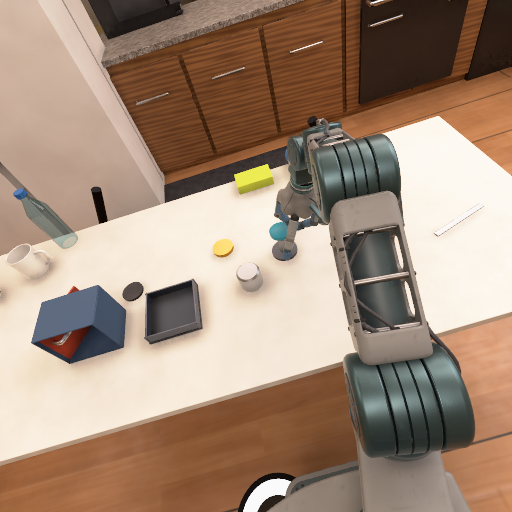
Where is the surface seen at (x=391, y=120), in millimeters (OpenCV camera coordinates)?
(1027, -1027, 2470)

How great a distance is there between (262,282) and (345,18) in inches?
80.90

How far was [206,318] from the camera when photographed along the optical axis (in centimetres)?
88.8

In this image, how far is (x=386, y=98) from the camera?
254.8cm

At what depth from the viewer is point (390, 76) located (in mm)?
2392

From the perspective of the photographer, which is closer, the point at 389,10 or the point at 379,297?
the point at 379,297

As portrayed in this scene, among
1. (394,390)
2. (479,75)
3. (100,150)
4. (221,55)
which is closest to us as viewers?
(394,390)

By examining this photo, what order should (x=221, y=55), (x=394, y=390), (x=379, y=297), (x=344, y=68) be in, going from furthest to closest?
1. (x=344, y=68)
2. (x=221, y=55)
3. (x=379, y=297)
4. (x=394, y=390)

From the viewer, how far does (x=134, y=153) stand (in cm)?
209.0

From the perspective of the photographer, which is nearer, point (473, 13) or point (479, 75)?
point (473, 13)

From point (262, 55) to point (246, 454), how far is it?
227.7 cm

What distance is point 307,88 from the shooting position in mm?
2364

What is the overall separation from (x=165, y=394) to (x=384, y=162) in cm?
70.6

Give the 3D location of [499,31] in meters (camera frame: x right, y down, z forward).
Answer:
(1.738, -1.603, 2.327)

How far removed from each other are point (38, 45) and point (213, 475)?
6.767ft

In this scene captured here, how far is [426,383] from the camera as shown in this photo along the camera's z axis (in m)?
0.330

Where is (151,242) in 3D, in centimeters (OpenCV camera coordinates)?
(-36.0, -4.7, 112.4)

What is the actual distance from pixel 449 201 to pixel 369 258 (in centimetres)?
74.0

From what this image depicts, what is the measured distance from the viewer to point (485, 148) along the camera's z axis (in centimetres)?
207.5

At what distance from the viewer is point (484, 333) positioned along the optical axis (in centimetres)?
140.5

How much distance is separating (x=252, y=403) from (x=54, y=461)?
0.940 m

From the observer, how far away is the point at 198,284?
96.6 cm
